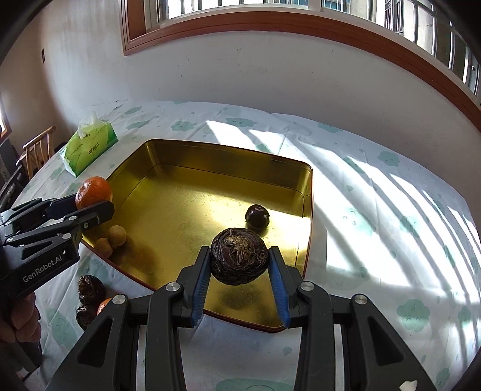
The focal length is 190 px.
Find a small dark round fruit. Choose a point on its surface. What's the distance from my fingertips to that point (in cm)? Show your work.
Where the fingertips would meet: at (241, 255), depth ≈ 12.9 cm
Small dark round fruit: at (257, 217), depth ≈ 19.1 cm
Ahead = object depth − fingertip depth = 19.1 − 12.9 = 6.2 cm
Right of the fingertips ≈ 1.7 cm
Down from the fingertips ≈ -2.4 cm
Total distance = √(ahead² + right² + down²) = √(6.2² + 1.7² + (-2.4)²) = 6.9 cm
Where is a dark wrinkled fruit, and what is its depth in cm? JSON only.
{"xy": [239, 256], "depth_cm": 10.4}
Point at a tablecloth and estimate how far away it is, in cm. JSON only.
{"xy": [376, 210], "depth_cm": 21.8}
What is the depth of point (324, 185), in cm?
25.0
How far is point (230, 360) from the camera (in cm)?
11.7
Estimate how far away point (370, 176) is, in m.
0.266
